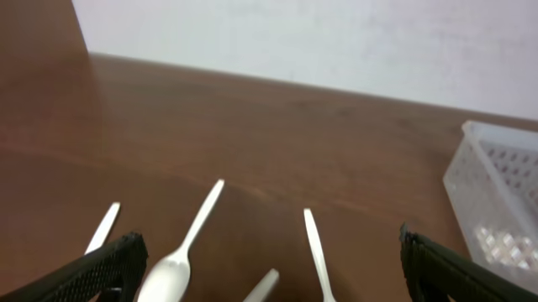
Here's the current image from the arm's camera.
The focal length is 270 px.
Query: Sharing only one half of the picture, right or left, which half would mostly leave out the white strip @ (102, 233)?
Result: right
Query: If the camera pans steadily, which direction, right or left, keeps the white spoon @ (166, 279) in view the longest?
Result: left
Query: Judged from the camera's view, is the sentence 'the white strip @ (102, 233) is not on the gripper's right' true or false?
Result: true
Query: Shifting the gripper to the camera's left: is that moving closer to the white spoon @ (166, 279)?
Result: yes
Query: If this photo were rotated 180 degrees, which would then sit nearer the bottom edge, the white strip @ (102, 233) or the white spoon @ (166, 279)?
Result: the white strip
